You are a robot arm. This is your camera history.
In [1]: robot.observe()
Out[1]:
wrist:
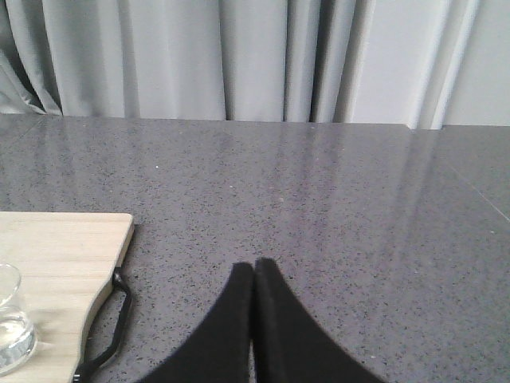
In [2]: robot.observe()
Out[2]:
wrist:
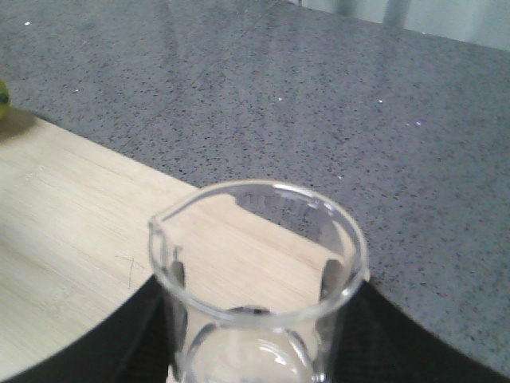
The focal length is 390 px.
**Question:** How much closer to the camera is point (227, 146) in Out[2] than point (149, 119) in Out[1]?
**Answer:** 386 millimetres

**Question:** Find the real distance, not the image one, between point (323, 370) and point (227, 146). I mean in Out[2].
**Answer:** 240 millimetres

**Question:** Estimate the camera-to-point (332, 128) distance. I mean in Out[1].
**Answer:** 739 millimetres

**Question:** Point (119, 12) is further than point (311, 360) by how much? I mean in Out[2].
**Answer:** 407 millimetres

